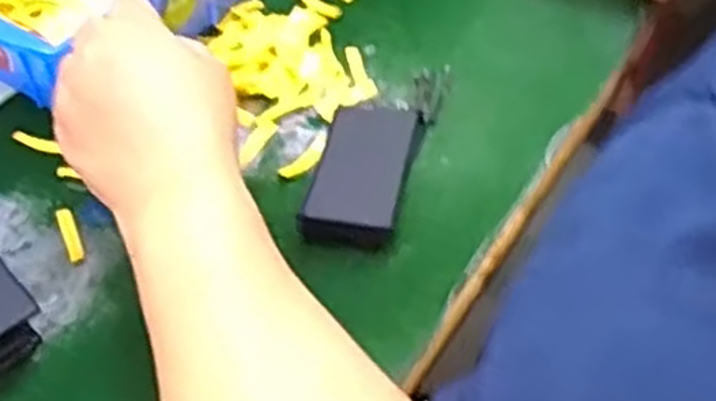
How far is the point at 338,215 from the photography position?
43.1 centimetres

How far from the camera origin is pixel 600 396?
0.23 metres

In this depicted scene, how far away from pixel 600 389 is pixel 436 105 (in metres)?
0.31

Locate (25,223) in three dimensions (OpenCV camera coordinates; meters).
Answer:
(-0.173, 0.012, 0.465)

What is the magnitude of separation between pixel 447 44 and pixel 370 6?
0.216 ft

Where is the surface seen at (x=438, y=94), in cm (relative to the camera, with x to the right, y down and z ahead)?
(4.7, -6.2, 52.8)

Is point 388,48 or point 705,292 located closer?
point 705,292

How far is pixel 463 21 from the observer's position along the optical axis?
0.57 m

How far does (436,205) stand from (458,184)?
0.065 feet

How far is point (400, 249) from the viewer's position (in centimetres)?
44.4

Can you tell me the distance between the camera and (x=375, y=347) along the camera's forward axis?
40.3 cm

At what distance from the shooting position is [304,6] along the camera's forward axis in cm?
58.4

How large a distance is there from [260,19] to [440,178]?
0.589 ft

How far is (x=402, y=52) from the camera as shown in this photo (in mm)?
554

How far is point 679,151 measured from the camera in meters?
0.23

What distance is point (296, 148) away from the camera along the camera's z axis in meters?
0.50

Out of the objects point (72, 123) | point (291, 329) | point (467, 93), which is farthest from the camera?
point (467, 93)

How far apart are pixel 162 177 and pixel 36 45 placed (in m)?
0.18

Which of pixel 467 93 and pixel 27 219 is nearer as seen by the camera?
pixel 27 219

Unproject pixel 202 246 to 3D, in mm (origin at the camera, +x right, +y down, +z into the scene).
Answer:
(-62, 18, 357)

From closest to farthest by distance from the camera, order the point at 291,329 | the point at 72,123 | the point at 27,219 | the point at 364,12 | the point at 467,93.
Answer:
the point at 291,329 → the point at 72,123 → the point at 27,219 → the point at 467,93 → the point at 364,12

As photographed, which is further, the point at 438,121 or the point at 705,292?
the point at 438,121
